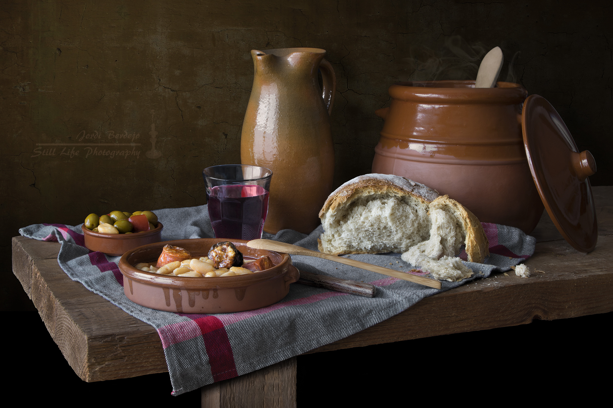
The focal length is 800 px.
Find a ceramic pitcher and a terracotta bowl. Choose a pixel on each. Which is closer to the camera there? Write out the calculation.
Ceramic pitcher: at (292, 134), depth ~ 115.1 cm
Terracotta bowl: at (206, 287), depth ~ 85.0 cm
Comparison: 85.0 < 115.1
Closer to the camera: terracotta bowl
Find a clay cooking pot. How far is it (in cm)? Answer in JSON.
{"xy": [461, 146], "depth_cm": 111.4}
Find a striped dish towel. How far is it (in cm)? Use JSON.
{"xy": [269, 323], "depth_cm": 86.0}
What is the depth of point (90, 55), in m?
1.369
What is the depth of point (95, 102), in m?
1.393
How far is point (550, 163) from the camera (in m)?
1.073
